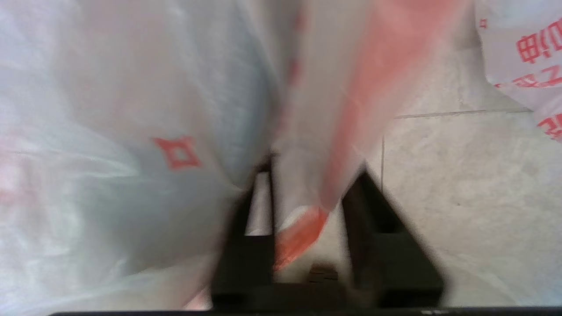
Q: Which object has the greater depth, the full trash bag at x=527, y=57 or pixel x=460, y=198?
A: Pixel x=460, y=198
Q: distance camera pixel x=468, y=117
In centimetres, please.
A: Approximately 33.8 centimetres
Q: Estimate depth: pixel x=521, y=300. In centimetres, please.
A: Approximately 48.1 centimetres
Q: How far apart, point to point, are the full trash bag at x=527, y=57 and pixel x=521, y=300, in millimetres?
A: Approximately 482 millimetres
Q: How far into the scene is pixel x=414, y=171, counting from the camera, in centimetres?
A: Approximately 38.9 centimetres
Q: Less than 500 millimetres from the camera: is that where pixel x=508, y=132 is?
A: Yes
